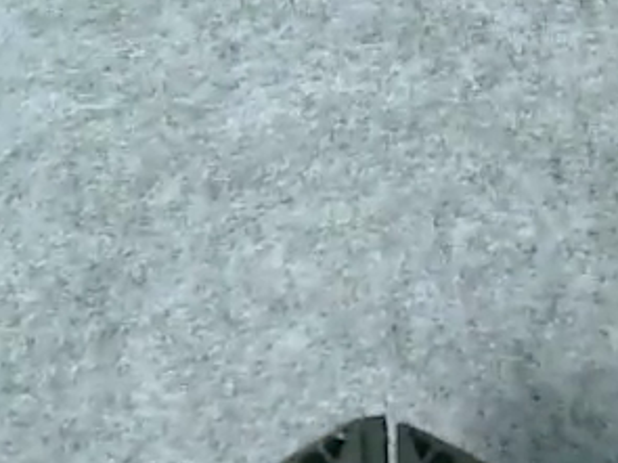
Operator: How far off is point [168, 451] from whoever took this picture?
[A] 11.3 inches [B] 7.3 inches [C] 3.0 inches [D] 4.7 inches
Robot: B
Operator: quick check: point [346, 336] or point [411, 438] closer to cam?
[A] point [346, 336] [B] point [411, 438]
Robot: B
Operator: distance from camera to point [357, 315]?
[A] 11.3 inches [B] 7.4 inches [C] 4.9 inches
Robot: B
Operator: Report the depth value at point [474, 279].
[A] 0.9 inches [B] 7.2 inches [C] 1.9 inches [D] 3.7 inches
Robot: B
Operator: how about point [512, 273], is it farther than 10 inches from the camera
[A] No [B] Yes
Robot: A
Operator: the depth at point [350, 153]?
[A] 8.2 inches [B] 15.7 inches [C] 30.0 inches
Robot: A
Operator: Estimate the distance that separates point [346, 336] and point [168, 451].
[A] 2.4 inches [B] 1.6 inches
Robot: B
